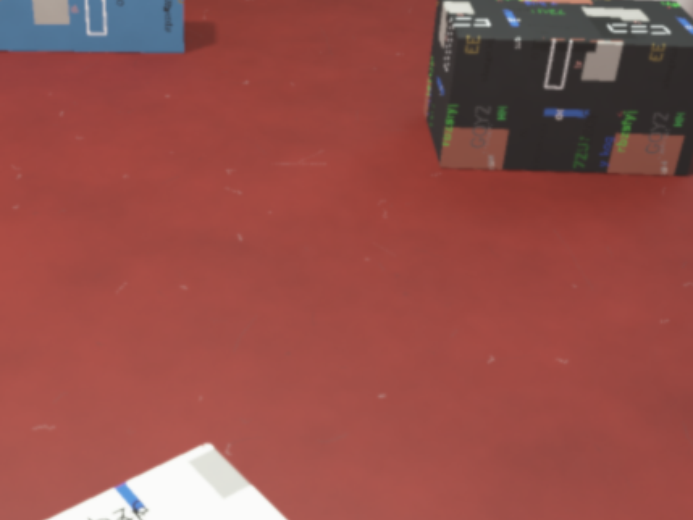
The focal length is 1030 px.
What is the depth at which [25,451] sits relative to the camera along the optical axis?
1.097 ft

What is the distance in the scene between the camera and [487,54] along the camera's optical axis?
0.49m

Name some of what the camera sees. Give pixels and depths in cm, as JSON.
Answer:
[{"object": "box", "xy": [567, 83], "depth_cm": 50.5}]

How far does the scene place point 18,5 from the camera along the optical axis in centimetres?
60.2

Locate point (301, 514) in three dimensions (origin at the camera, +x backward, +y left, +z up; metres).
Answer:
(-0.321, 0.014, -0.079)

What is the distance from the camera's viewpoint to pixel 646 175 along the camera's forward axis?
1.757 feet

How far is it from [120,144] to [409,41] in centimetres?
23.5

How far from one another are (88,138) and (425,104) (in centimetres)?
18.5

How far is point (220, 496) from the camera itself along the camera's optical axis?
1.063 feet

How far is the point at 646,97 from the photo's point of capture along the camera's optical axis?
1.678 feet

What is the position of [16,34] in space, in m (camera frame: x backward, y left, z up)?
(-0.612, 0.197, 0.135)

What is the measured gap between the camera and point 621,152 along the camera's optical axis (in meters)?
0.53

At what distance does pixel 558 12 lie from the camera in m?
0.53
